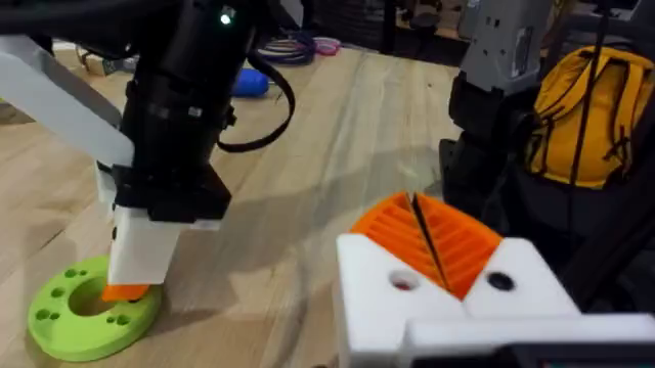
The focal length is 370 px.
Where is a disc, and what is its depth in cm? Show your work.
Location: (61, 317)
Opposite edges: (43, 285), (138, 339)
Span in the image = sqrt((138 - 43)**2 + (339 - 285)**2) = 109 px
Physical span ~ 8.7 cm
Depth = focal length * physical span / span in the image = 370 * 8.7 / 109 = 29.5 cm
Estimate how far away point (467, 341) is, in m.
0.102
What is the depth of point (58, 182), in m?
0.415
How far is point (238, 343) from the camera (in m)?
0.291
